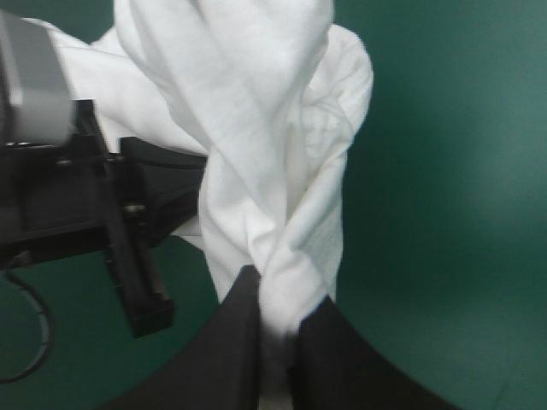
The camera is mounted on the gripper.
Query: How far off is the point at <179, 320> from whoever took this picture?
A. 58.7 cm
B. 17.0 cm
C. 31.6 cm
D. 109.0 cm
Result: C. 31.6 cm
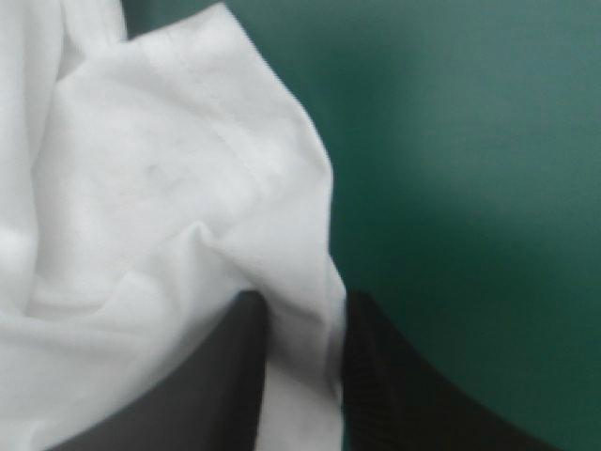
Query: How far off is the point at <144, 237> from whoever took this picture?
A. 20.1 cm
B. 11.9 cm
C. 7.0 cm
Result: B. 11.9 cm
